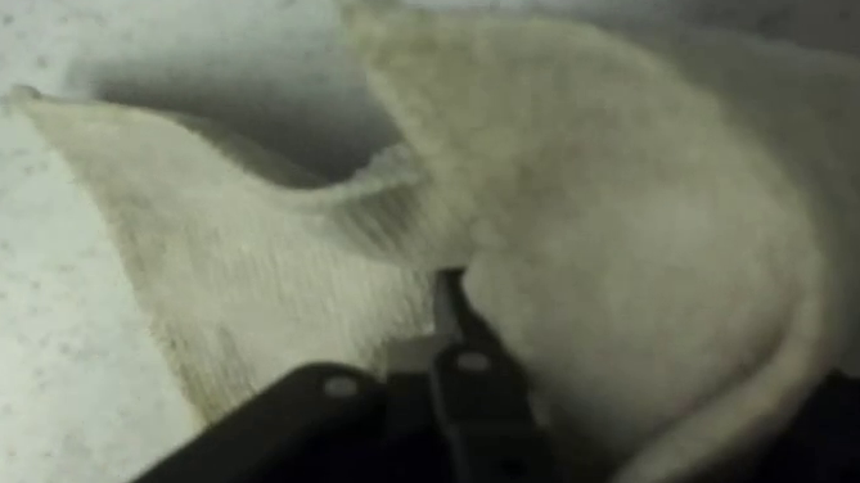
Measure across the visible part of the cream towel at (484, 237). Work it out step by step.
Real size ≈ 13.5 cm
Edge pixels: (51, 144), (855, 318)
Size in pixels = √((855 - 51)² + (318 - 144)²) = 823 px
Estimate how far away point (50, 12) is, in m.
0.178
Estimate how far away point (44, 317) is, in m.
0.202
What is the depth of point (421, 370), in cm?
13.5
